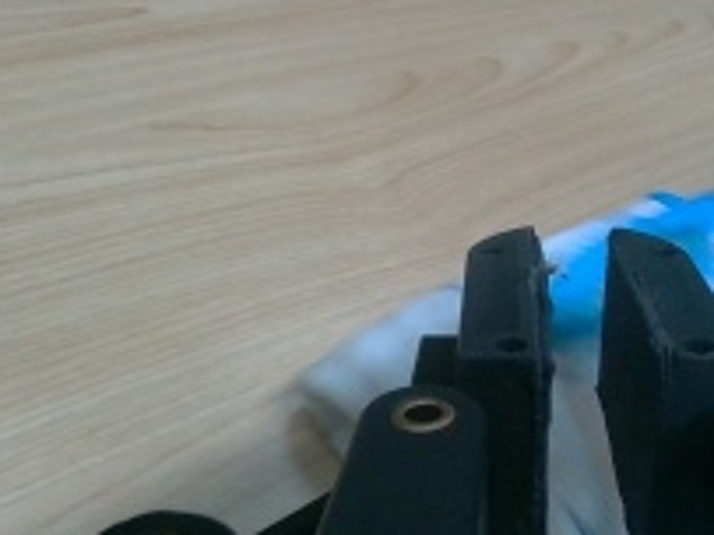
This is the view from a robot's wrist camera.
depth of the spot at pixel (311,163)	24 cm.
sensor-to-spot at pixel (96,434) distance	17 cm.
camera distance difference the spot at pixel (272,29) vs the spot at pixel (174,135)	5 cm.
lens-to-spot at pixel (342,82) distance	27 cm.
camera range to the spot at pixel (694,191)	27 cm.
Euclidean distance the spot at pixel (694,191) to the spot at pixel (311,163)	14 cm.
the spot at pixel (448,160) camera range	26 cm.
